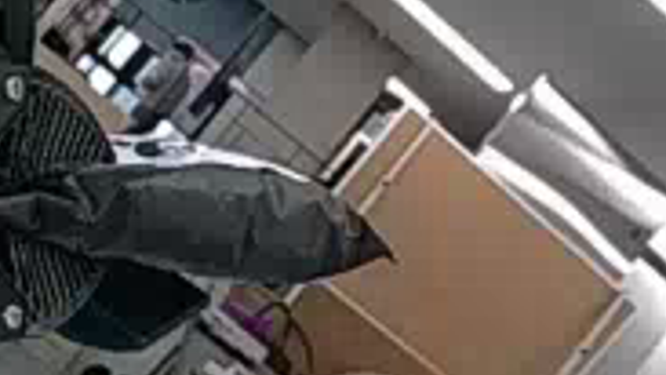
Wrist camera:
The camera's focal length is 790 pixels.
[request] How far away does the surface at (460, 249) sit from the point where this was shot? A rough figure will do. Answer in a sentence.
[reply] The z-distance from the camera to the surface at (460, 249) is 3.76 meters.
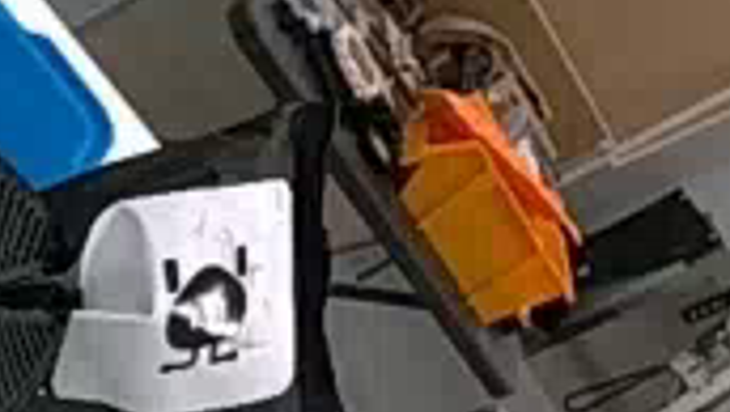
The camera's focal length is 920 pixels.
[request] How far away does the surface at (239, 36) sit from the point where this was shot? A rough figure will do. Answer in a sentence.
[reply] The z-distance from the camera to the surface at (239, 36) is 1.25 meters.
